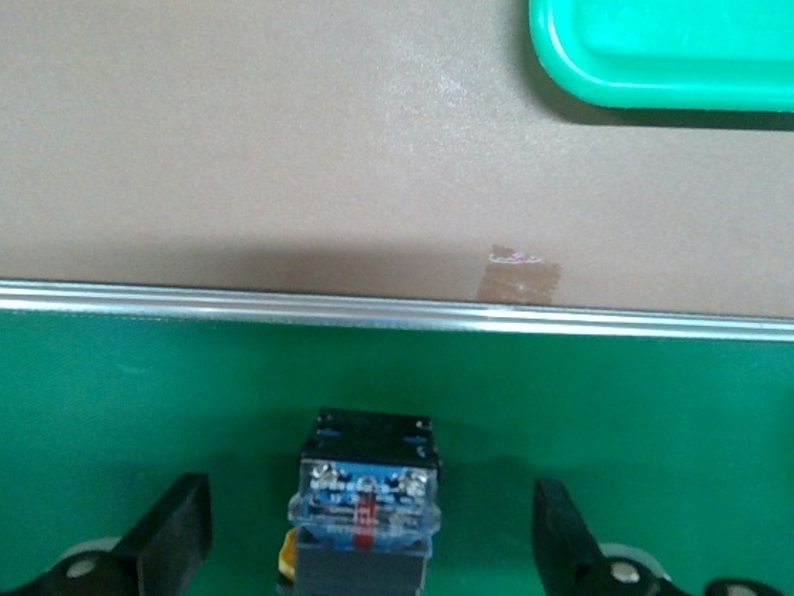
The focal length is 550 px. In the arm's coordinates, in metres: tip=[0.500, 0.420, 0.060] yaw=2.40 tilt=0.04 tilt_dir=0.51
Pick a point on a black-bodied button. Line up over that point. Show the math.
Black-bodied button: pixel (366, 508)
Where the gripper would land: (377, 491)
Gap right in the picture ≈ 0.001 m
Gap up in the picture ≈ 0.016 m (measured parallel to the ground, though from here the point appears below the landing spot)
Picture right, in the arm's axes = (cos(yaw), sin(yaw)) = (cos(2.40), sin(2.40)) = (-0.737, 0.675)
Picture up, in the arm's axes = (-sin(yaw), cos(yaw)) = (-0.675, -0.737)
Move = gap right · picture right + gap up · picture up = 0.001 · (-0.737, 0.675) + 0.016 · (-0.675, -0.737) = (-0.012, -0.011) m
New position = tip + move = (0.500, 0.420) + (-0.012, -0.011) = (0.488, 0.409) m
Distance to move = √((-0.012)² + (-0.011)²) = 0.016 m
Already lined up (within 0.02 m)? 0.016 < 0.02, so yes
